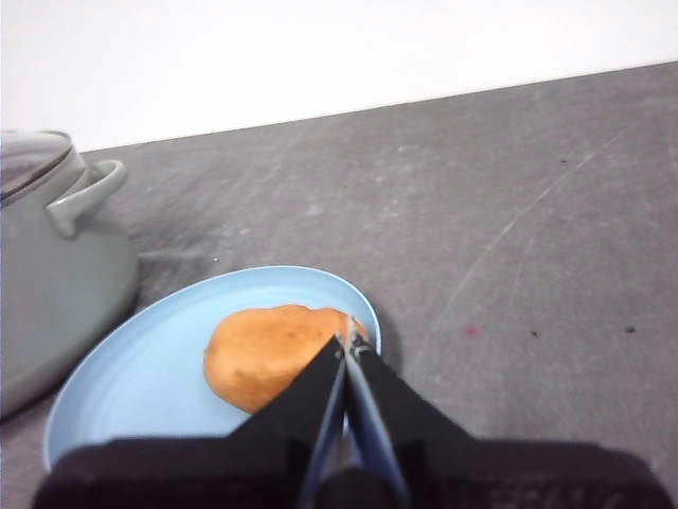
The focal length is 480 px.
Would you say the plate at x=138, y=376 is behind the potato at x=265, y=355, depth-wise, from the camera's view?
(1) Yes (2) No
1
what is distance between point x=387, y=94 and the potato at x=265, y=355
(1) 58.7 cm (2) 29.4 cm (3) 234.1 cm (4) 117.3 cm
1
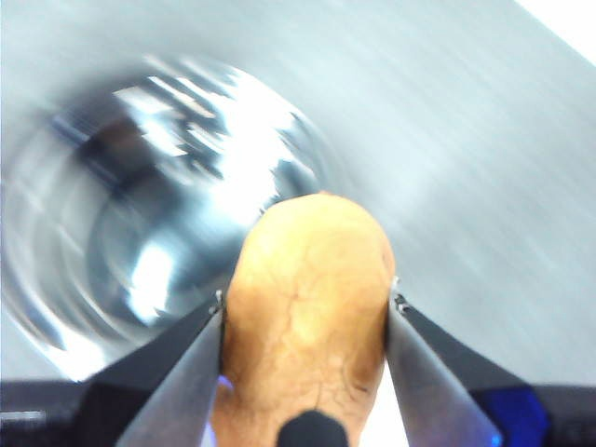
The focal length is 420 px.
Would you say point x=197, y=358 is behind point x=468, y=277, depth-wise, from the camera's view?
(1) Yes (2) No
2
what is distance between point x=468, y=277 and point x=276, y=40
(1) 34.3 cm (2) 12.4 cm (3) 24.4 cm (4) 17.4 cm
1
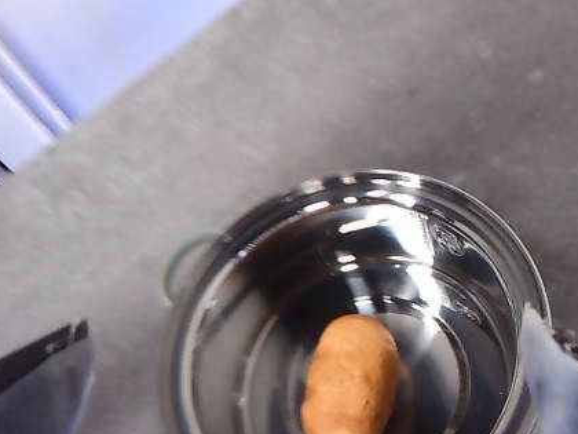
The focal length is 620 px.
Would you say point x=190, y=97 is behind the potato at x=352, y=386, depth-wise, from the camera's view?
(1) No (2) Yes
2
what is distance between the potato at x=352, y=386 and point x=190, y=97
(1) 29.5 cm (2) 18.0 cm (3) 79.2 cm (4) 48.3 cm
4
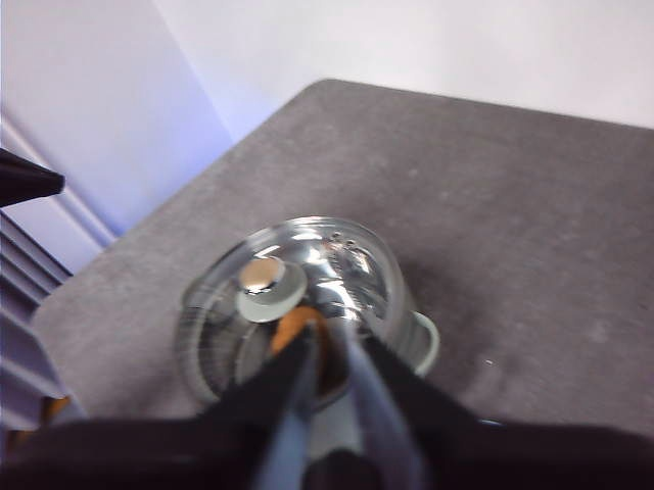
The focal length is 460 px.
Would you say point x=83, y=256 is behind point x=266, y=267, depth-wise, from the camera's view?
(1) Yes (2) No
1
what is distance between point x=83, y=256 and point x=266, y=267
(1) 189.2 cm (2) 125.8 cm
2
